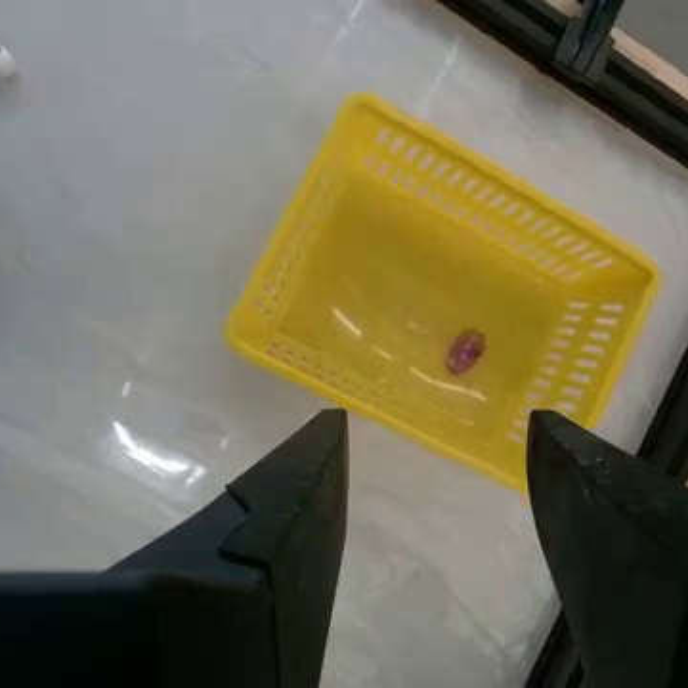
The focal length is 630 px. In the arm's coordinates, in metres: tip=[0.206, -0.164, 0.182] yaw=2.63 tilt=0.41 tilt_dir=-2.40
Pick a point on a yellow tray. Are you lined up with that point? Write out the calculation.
Yellow tray: pixel (436, 335)
Where the gripper would land: (372, 397)
Error right in the image ≈ 0.036 m
Error up in the image ≈ 0.027 m
Image right, in the arm's axes = (cos(yaw), sin(yaw)) = (cos(2.63), sin(2.63)) = (-0.872, 0.490)
Image up, in the arm's axes = (-sin(yaw), cos(yaw)) = (-0.490, -0.872)
Move = error right × image right + error up × image up = 0.036 × (-0.872, 0.490) + 0.027 × (-0.490, -0.872) = (-0.045, -0.006) m
Goal = tip + move = (0.206, -0.164) + (-0.045, -0.006) = (0.161, -0.170) m
Length of the move = √((-0.045)² + (-0.006)²) = 0.045 m
Lined up (within 0.02 m)? 0.045 ≥ 0.02, so no
